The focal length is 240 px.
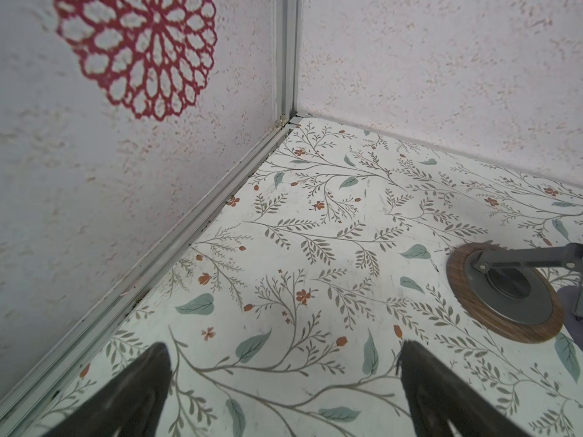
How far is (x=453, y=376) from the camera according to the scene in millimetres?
71

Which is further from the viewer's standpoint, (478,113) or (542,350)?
(478,113)

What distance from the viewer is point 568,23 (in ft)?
0.942

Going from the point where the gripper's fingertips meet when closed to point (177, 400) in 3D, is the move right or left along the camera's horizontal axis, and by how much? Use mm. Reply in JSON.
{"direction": "left", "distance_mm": 80}

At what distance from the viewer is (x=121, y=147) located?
235 millimetres

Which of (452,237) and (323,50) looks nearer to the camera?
(452,237)

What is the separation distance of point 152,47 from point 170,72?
0.088 feet

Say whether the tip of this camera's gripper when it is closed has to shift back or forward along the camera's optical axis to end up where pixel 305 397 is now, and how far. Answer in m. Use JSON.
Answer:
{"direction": "forward", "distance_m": 0.085}

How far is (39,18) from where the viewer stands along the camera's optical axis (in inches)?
6.24

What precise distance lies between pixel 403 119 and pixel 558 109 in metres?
0.194

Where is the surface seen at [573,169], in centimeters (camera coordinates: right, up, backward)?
(41.8, 6.7, -36.7)

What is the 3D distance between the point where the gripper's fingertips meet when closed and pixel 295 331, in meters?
0.120

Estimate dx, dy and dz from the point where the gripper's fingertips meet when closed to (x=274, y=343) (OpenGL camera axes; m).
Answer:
(-0.013, -0.046, -0.108)

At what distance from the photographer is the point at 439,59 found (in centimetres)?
35.6

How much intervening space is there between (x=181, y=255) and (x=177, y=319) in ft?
0.210

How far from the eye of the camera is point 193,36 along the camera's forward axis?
0.874 ft

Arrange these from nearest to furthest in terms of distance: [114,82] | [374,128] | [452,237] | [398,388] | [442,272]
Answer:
[398,388], [114,82], [442,272], [452,237], [374,128]

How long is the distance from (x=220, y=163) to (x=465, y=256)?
0.334 meters

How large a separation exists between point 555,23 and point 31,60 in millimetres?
518

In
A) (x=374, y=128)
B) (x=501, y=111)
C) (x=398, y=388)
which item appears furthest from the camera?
(x=374, y=128)

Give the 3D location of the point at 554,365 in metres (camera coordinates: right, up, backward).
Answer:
(0.209, -0.109, -0.198)

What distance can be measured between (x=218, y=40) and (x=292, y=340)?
1.079ft

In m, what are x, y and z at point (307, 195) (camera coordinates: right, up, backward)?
(0.019, 0.028, -0.314)

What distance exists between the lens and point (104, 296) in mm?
264

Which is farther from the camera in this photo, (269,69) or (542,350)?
(269,69)

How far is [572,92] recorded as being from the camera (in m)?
0.321

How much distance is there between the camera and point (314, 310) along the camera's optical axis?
0.721ft
